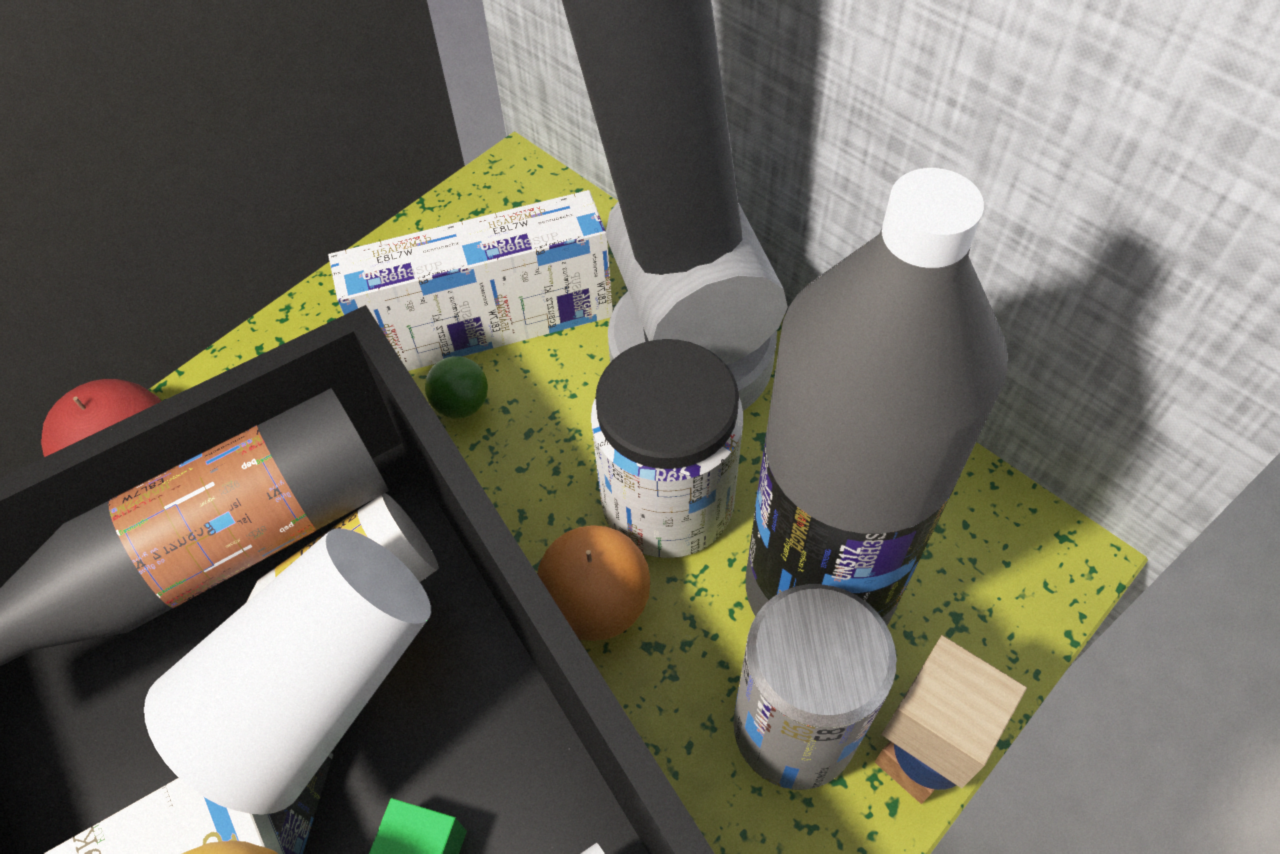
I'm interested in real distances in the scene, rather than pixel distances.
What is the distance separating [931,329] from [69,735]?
1.651 feet

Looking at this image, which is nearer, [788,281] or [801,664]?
[801,664]

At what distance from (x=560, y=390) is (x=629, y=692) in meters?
0.209

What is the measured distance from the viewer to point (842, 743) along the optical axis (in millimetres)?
464

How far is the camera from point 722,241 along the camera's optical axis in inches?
21.73

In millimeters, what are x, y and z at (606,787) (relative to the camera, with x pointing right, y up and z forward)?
(-18, -189, 536)

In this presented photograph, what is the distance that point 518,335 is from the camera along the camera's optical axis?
0.692 meters

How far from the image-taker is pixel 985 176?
503mm

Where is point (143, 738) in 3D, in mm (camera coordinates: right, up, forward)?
(-271, -170, 557)

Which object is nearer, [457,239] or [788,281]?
[457,239]

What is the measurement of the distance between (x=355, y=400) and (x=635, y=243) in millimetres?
188

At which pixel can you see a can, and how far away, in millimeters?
(811, 684), 442 millimeters

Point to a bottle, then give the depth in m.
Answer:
(877, 402), 0.372 m

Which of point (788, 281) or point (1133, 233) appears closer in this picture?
point (1133, 233)

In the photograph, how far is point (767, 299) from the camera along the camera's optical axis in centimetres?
58.0

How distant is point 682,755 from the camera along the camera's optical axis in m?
0.547

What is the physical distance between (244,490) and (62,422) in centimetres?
19.0

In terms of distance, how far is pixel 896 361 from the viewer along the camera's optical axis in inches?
14.28

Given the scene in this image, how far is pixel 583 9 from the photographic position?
42.2 centimetres
